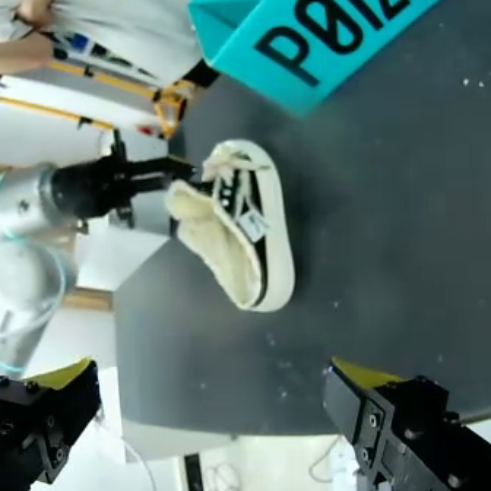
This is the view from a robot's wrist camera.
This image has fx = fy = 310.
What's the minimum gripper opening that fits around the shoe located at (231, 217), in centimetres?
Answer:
I'd put it at 13.0 cm.
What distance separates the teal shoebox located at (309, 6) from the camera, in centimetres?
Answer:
About 23.2 cm.
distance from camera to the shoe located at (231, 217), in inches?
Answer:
Estimated at 13.8 in.
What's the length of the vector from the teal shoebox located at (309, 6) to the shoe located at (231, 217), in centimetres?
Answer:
25.8 cm
